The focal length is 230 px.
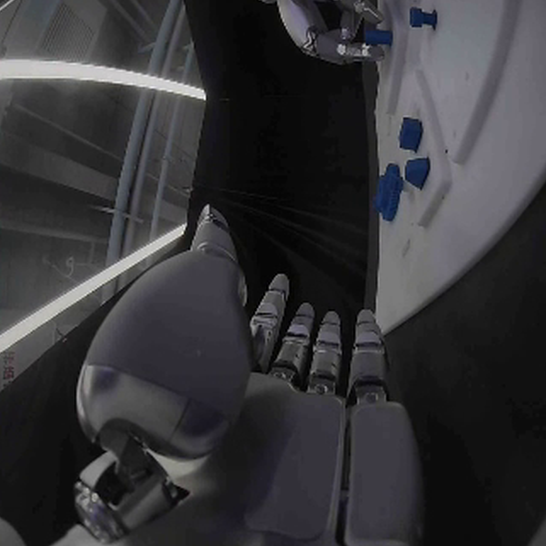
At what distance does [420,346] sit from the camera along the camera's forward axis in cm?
15.3

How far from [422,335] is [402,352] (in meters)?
0.04

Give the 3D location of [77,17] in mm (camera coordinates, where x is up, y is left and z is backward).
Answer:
(2159, 1956, -1187)

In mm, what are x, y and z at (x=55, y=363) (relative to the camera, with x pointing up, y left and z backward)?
(-348, 883, -663)

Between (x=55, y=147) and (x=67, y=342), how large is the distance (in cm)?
181.0

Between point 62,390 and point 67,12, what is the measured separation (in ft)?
9.35

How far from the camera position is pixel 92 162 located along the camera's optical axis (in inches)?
72.75

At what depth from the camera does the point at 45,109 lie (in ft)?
3.94

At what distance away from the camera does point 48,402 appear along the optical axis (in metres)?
0.54

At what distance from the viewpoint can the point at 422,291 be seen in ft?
0.51

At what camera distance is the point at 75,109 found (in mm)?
1504

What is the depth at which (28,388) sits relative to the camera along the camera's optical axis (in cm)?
52.3

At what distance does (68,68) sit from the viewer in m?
0.85

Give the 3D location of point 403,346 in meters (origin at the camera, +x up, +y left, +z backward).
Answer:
(-0.052, -0.115, -0.187)

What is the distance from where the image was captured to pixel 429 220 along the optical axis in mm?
153
